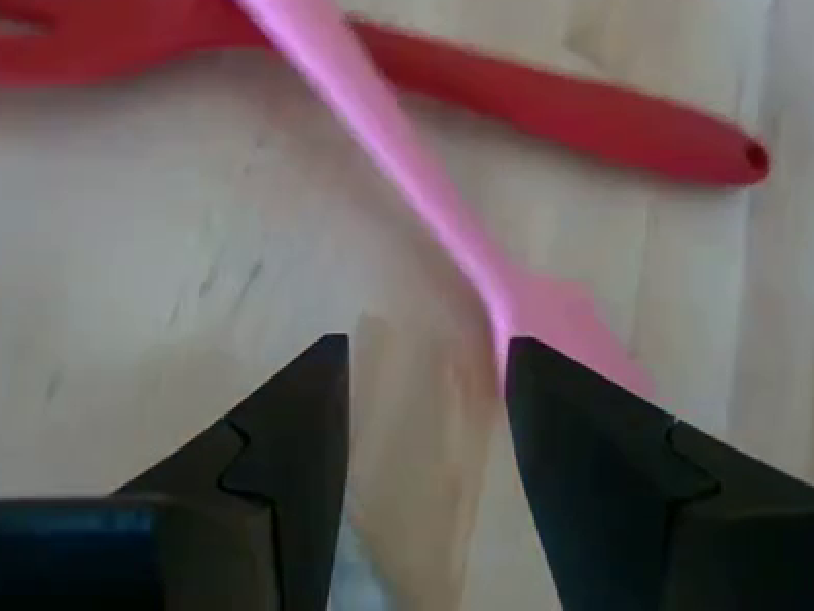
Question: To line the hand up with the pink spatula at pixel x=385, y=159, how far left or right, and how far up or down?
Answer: In its own frame, the gripper should go toward the pink spatula at pixel x=385, y=159 by 0.007 metres to the left and 0.024 metres up.

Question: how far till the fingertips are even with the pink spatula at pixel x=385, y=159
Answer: Moving straight along its axis, the tool tip reaches the level of the pink spatula at pixel x=385, y=159 after 0.046 metres.

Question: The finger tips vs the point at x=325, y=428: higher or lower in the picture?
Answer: The finger tips are higher in the picture.

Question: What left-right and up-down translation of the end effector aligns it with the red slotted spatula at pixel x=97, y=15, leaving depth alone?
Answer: The alignment correction needed for the red slotted spatula at pixel x=97, y=15 in the tool frame is 0.061 metres to the left and 0.054 metres up.

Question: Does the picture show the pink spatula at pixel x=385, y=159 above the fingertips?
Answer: Yes.

